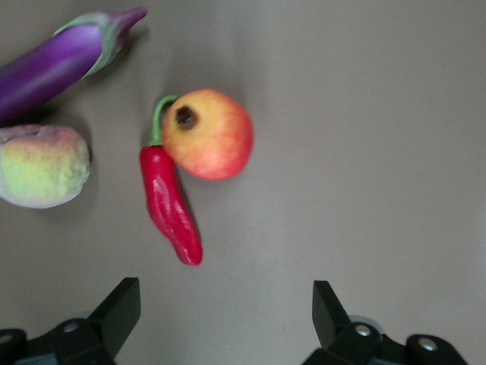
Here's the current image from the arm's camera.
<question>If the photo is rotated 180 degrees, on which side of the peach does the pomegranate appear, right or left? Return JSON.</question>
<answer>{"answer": "left"}</answer>
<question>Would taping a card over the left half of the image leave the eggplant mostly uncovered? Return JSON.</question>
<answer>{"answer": "no"}</answer>
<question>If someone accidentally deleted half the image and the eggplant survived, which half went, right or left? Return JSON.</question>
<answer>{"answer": "right"}</answer>
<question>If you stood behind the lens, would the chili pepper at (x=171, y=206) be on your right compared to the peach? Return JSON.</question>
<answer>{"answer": "yes"}</answer>
